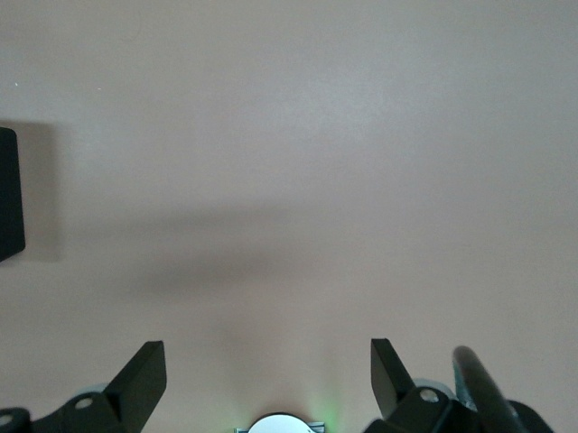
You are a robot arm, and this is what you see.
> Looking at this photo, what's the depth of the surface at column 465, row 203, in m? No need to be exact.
0.63m
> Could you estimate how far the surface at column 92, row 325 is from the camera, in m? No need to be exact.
0.69m
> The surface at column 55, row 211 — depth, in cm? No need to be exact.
65cm
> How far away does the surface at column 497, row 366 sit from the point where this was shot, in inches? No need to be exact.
28in
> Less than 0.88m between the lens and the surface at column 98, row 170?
Yes
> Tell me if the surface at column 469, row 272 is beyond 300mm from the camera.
Yes
